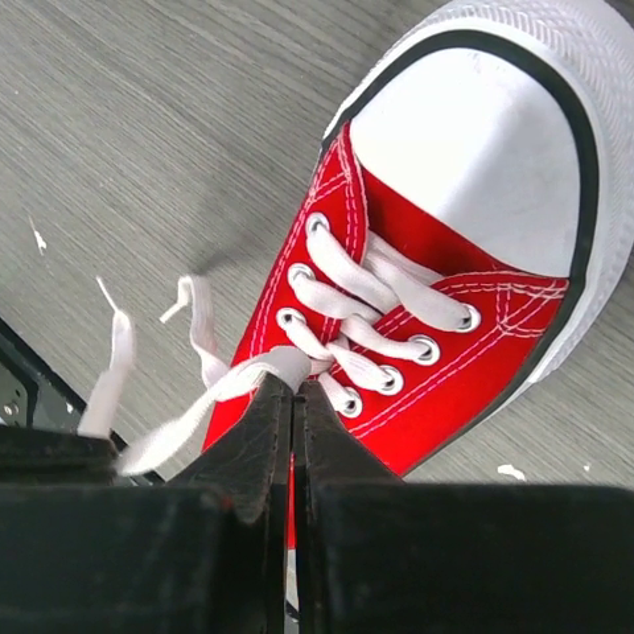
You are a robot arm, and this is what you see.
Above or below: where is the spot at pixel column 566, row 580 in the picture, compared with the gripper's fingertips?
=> Below
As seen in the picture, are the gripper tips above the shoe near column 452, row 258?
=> No
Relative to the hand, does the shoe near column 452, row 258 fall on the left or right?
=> Right
